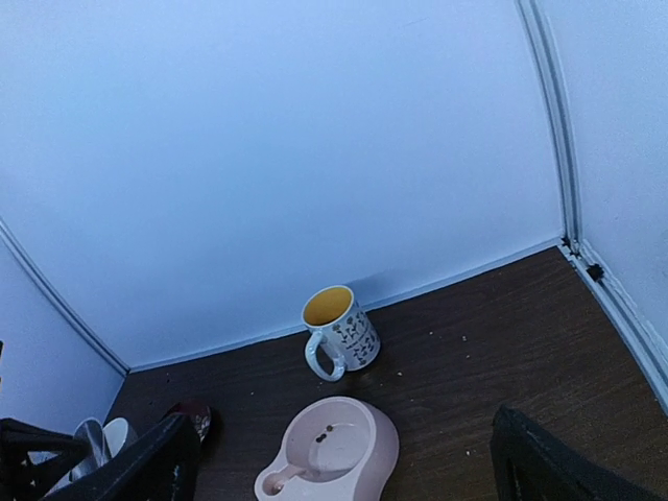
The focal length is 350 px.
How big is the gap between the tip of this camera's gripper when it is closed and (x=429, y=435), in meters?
0.387

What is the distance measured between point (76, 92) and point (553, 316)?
89.4cm

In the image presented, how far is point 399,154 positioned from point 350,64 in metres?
0.160

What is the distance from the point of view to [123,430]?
582 millimetres

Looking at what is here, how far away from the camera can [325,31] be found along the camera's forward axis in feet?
1.452

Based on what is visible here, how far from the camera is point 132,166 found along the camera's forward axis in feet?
1.842

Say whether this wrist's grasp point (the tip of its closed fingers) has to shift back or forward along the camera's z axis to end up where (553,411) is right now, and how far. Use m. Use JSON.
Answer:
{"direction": "forward", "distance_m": 0.258}

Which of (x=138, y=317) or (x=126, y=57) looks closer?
(x=126, y=57)

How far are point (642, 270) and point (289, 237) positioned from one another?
1.899 ft

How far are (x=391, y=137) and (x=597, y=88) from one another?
315mm

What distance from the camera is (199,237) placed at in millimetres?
634

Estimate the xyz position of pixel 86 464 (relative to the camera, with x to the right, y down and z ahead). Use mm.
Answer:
(-223, 191, 215)

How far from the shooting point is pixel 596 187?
0.450 metres

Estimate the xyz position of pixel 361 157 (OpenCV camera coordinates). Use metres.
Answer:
(0.035, -0.142, 0.543)

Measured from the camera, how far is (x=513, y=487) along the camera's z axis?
0.244 ft

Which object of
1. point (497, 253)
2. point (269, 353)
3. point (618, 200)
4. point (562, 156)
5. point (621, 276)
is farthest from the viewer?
point (269, 353)

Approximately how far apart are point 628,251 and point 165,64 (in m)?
0.769

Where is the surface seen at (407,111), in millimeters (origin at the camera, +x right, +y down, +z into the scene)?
(103, -206, 500)

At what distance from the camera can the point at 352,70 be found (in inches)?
18.58

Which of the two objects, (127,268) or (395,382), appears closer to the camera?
(395,382)

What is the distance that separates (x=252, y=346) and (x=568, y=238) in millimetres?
679

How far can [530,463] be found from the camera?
0.067 meters

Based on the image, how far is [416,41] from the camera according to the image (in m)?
0.442

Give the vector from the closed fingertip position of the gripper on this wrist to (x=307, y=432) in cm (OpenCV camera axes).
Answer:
(-4.7, 20.9, 36.6)

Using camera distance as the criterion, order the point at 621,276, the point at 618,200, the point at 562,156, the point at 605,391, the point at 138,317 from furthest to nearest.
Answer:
the point at 138,317 > the point at 562,156 > the point at 621,276 > the point at 618,200 > the point at 605,391

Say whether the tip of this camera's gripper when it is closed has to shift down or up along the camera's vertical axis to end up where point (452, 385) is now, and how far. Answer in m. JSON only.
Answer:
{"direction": "down", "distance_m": 0.138}

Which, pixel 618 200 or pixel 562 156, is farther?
pixel 562 156
